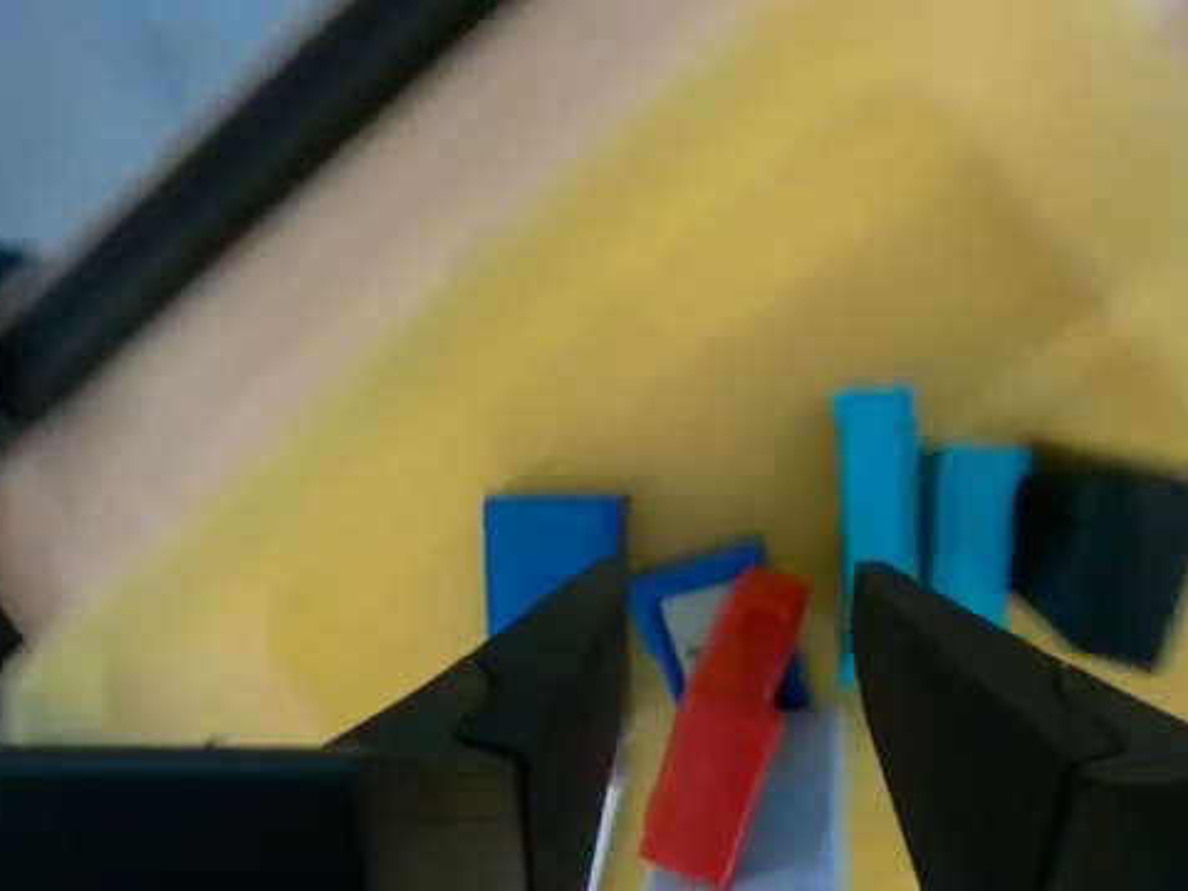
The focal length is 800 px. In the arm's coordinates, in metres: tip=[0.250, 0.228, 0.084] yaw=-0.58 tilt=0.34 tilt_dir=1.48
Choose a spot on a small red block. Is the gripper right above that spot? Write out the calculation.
Small red block: pixel (726, 718)
Where the gripper would land: (766, 511)
Error right in the picture ≈ -0.003 m
Error up in the picture ≈ -0.023 m
Picture right, in the arm's axes = (cos(yaw), sin(yaw)) = (cos(-0.58), sin(-0.58)) = (0.836, -0.548)
Picture up, in the arm's axes = (-sin(yaw), cos(yaw)) = (0.548, 0.836)
Move = error right × picture right + error up × picture up = -0.003 × (0.836, -0.548) + (-0.023) × (0.548, 0.836) = (-0.015, -0.018) m
Goal = tip + move = (0.250, 0.228) + (-0.015, -0.018) = (0.235, 0.210) m
Distance to move = √((-0.015)² + (-0.018)²) = 0.023 m
Lined up (within 0.02 m)? 0.023 ≥ 0.02, so no
